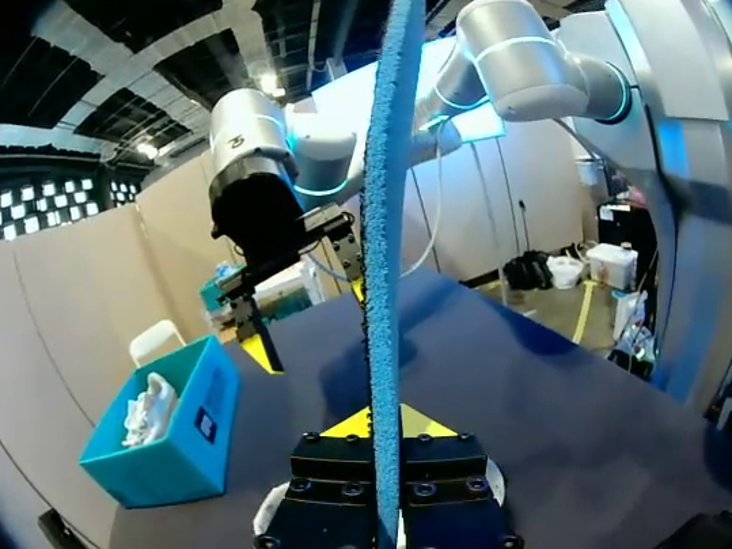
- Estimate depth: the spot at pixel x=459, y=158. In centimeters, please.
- 208.0 cm
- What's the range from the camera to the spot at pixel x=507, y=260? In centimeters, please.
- 235.4 cm
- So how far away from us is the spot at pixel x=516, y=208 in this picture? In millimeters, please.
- 2218 mm
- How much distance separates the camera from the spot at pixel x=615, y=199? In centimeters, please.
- 169.5 cm
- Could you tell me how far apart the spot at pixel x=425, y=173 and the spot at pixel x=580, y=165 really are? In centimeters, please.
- 159.8 cm
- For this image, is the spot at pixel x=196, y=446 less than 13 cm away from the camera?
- no
